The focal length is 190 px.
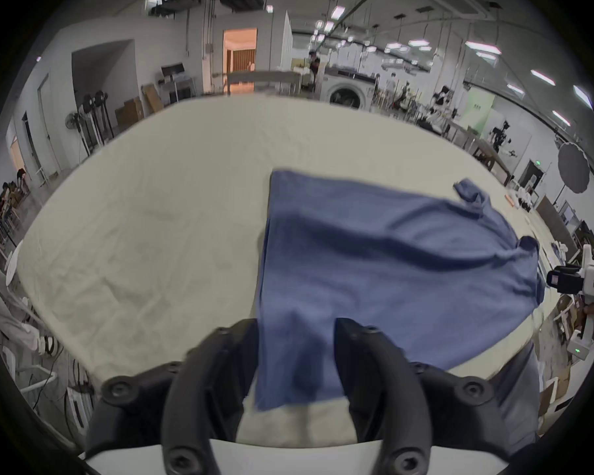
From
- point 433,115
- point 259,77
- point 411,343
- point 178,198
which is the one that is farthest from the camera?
point 433,115

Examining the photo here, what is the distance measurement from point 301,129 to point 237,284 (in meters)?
0.437

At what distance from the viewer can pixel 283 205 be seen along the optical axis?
225 mm

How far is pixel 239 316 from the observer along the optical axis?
0.478ft

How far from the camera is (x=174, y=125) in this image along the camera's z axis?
1.474ft

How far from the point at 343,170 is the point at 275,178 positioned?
0.129 m

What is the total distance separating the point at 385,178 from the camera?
1.054ft

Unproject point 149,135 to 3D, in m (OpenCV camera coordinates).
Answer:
(-0.459, -0.321, 0.402)

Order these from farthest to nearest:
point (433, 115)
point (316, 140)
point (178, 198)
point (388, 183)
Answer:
point (433, 115)
point (316, 140)
point (388, 183)
point (178, 198)

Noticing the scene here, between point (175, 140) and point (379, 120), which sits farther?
point (379, 120)

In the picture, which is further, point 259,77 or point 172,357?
point 259,77

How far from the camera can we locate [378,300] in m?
0.169

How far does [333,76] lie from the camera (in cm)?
145.8

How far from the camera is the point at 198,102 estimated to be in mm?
721

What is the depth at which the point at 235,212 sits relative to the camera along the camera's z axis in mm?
219

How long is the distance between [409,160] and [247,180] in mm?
434

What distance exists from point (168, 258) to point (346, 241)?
0.192 m

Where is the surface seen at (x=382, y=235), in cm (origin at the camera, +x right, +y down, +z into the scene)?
(9.6, -0.2, 19.4)

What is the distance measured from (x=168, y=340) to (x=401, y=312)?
22.3 centimetres

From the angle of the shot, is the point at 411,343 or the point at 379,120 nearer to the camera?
the point at 411,343

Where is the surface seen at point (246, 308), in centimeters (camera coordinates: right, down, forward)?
(-4.4, 6.2, 15.1)

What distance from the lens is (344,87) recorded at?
5.087ft

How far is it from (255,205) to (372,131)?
0.550m
